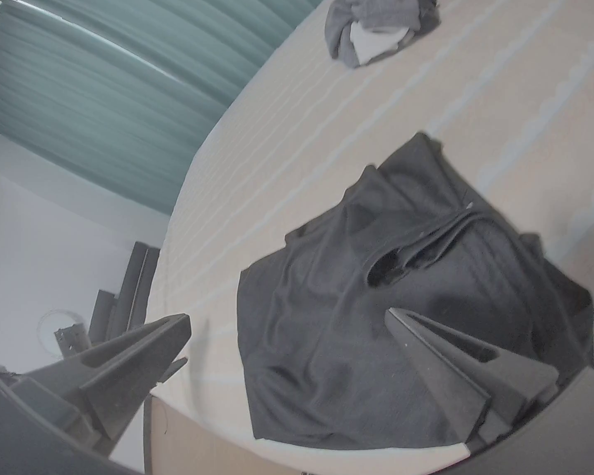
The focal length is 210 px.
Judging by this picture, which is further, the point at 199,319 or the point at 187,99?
the point at 187,99

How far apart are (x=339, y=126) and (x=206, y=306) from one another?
40.8cm

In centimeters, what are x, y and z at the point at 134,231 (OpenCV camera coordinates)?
(-181.3, -1.8, 202.8)

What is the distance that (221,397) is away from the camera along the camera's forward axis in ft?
0.90

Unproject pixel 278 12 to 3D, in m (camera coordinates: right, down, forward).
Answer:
(-0.088, -1.383, 0.897)

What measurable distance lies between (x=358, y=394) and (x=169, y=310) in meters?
0.62

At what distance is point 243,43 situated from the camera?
104.3 cm

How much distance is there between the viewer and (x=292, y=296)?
0.745 ft

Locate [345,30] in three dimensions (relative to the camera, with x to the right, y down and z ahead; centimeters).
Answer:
(9.6, -36.6, 27.5)

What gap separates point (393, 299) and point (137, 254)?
102.64 inches

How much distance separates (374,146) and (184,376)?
0.54 m

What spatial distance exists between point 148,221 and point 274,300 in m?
2.61

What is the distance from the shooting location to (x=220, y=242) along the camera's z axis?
456 mm

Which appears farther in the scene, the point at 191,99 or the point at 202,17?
the point at 191,99

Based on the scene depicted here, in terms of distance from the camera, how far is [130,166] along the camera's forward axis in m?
1.72

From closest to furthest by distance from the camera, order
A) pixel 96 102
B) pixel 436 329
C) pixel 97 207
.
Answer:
pixel 436 329, pixel 96 102, pixel 97 207

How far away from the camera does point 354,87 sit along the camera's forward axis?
285mm

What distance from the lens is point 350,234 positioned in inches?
7.65

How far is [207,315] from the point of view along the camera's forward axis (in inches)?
15.39

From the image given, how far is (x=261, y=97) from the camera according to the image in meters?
0.66

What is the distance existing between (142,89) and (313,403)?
1.98 m

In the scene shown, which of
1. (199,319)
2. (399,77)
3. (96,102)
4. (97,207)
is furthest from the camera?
(97,207)

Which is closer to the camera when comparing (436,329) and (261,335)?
(436,329)
